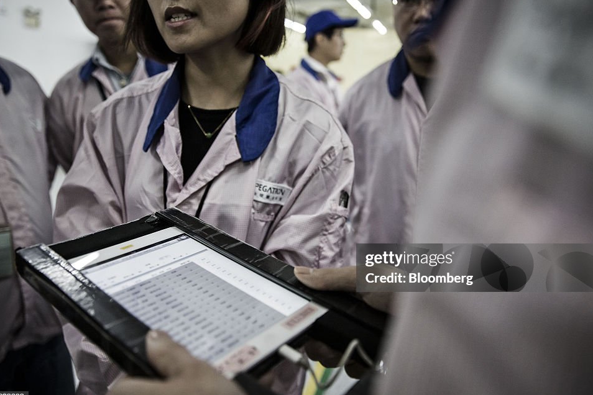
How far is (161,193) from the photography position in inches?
36.2

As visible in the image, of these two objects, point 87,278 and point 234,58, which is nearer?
point 87,278

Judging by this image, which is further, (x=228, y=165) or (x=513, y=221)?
(x=228, y=165)

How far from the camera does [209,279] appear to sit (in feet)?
1.94

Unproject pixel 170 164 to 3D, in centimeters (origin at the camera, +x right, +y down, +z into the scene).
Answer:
(-32, -8, 92)

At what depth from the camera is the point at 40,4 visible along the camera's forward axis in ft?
9.76

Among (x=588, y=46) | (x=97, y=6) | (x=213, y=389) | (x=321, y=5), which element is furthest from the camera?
(x=321, y=5)

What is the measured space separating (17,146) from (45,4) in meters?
2.68

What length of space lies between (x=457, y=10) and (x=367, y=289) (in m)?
0.41

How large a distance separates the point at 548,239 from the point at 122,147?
1.01m

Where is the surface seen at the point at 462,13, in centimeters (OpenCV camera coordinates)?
(15, -17, 34)

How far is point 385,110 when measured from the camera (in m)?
1.58

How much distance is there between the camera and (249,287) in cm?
59

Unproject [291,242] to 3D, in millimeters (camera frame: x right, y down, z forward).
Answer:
(-11, 107, 873)

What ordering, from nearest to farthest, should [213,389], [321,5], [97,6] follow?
1. [213,389]
2. [97,6]
3. [321,5]

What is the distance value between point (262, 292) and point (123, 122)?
707 millimetres

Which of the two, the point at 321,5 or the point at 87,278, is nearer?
the point at 87,278

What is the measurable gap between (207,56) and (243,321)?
0.74 metres

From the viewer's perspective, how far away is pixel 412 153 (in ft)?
4.90

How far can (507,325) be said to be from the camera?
0.96ft

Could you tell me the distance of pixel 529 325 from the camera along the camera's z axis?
0.29 m

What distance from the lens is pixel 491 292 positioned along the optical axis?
1.00 ft

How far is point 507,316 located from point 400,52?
1.51 m
